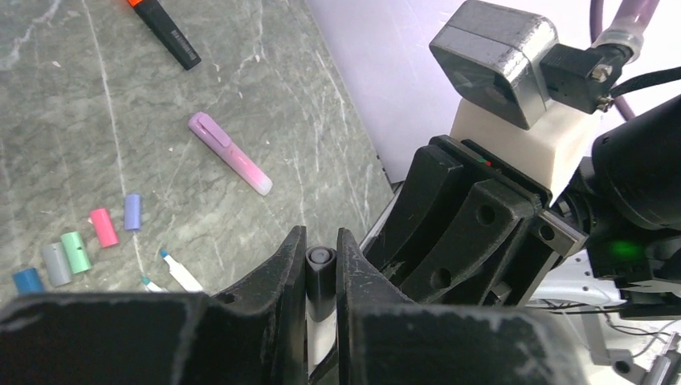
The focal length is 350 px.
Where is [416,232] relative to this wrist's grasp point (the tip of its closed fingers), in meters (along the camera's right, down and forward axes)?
(0.041, 0.000, 0.009)

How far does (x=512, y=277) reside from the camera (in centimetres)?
16.0

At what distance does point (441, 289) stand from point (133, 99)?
1.058 ft

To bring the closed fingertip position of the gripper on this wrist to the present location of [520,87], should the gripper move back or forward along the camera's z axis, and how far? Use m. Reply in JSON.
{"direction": "back", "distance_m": 0.031}

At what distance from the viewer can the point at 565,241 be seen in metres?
0.13

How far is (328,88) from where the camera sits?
60.1 centimetres

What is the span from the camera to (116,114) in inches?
12.08

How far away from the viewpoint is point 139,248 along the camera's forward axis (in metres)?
0.30

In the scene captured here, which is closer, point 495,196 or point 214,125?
point 495,196

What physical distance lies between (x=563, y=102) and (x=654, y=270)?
0.506ft

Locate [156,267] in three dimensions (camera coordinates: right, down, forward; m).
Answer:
(-0.161, 0.064, 0.304)

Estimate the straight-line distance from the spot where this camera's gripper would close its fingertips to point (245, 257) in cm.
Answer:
25.8

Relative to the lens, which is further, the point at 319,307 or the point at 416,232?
the point at 416,232

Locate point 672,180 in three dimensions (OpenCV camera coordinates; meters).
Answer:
(0.146, -0.006, 0.150)

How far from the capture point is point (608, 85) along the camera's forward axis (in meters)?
0.11

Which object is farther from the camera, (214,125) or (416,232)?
(214,125)

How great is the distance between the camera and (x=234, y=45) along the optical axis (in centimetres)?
44.5

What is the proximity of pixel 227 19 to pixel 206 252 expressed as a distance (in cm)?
30.2

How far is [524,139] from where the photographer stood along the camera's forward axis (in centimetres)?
14.0

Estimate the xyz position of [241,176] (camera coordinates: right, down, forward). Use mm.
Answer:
(-114, -21, 400)

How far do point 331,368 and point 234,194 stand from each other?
272 millimetres

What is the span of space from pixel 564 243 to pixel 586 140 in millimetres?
42

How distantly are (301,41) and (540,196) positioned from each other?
0.52 m

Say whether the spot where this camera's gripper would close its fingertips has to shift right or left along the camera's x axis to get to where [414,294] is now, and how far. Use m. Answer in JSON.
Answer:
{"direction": "right", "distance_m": 0.039}

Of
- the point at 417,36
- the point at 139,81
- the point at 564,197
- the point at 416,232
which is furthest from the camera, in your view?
the point at 417,36

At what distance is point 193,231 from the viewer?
341 mm

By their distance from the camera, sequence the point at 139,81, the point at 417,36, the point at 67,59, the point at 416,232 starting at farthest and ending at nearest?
the point at 417,36, the point at 139,81, the point at 67,59, the point at 416,232
